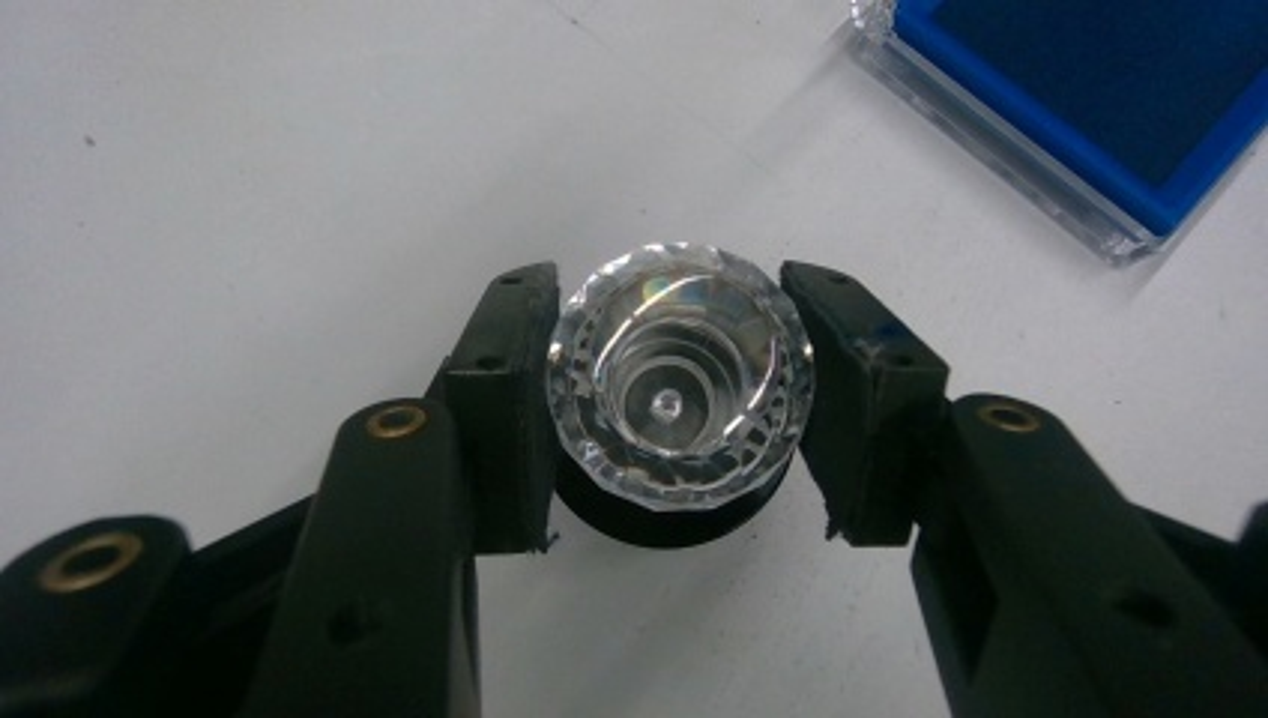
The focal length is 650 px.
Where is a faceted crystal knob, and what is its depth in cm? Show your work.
Position in the image: (680, 372)
Endpoints: (680, 246), (680, 510)
Size in pixels = 510 - 246 = 264 px
Physical size: about 3.6 cm
Depth = focal length * physical size / size in pixels = 650 * 3.6 / 264 = 8.9 cm
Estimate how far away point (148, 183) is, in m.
0.165
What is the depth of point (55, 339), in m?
0.156
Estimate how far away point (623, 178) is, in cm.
16.5
